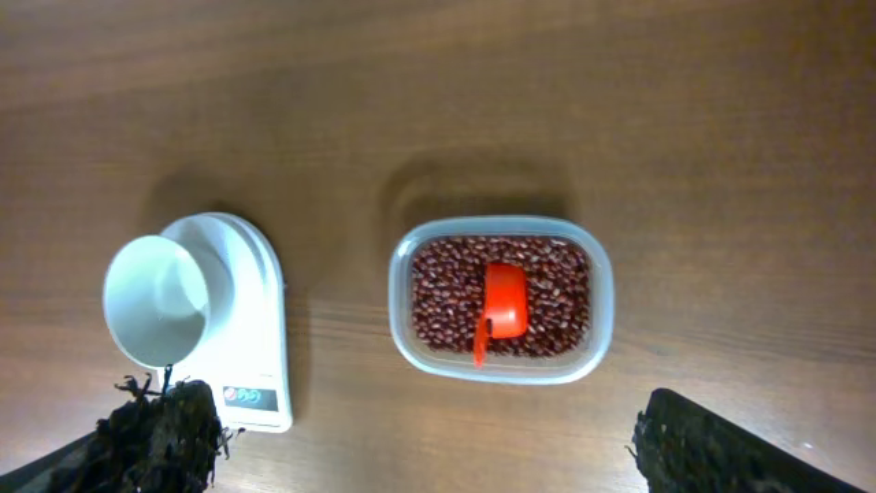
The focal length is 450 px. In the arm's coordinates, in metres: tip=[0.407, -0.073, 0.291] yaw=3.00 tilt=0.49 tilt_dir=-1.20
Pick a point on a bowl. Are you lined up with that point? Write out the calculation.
Bowl: pixel (561, 369)
Spot straight below the gripper: (520, 292)
Gap right in the picture ≈ 0.030 m
Gap up in the picture ≈ -0.053 m
Picture right, in the arm's axes = (cos(yaw), sin(yaw)) = (cos(3.00), sin(3.00)) = (-0.990, 0.141)
Picture up, in the arm's axes = (-sin(yaw), cos(yaw)) = (-0.141, -0.990)
Move = gap right × picture right + gap up × picture up = 0.030 × (-0.990, 0.141) + (-0.053) × (-0.141, -0.990) = (-0.022, 0.057) m
New position = tip + move = (0.407, -0.073) + (-0.022, 0.057) = (0.385, -0.016) m
Distance to move = √((-0.022)² + 0.057²) = 0.061 m
Lined up (within 0.02 m)? 0.061 ≥ 0.02, so no
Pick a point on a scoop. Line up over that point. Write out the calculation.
Scoop: pixel (503, 317)
Spot straight below the gripper: (520, 292)
Gap right in the picture ≈ -0.012 m
Gap up in the picture ≈ -0.018 m
Picture right, in the arm's axes = (cos(yaw), sin(yaw)) = (cos(3.00), sin(3.00)) = (-0.990, 0.141)
Picture up, in the arm's axes = (-sin(yaw), cos(yaw)) = (-0.141, -0.990)
Move = gap right × picture right + gap up × picture up = -0.012 × (-0.990, 0.141) + (-0.018) × (-0.141, -0.990) = (0.014, 0.016) m
New position = tip + move = (0.407, -0.073) + (0.014, 0.016) = (0.421, -0.057) m
Distance to move = √(0.014² + 0.016²) = 0.021 m
Lined up already (within 0.02 m)? 0.021 ≥ 0.02, so no
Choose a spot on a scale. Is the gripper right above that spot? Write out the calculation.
Scale: pixel (238, 360)
Spot straight below the gripper: (520, 292)
Gap right in the picture ≈ -0.280 m
Gap up in the picture ≈ -0.082 m
Picture right, in the arm's axes = (cos(yaw), sin(yaw)) = (cos(3.00), sin(3.00)) = (-0.990, 0.141)
Picture up, in the arm's axes = (-sin(yaw), cos(yaw)) = (-0.141, -0.990)
Move = gap right × picture right + gap up × picture up = -0.280 × (-0.990, 0.141) + (-0.082) × (-0.141, -0.990) = (0.289, 0.042) m
New position = tip + move = (0.407, -0.073) + (0.289, 0.042) = (0.696, -0.031) m
Distance to move = √(0.289² + 0.042²) = 0.292 m
Lined up (within 0.02 m)? 0.292 ≥ 0.02, so no
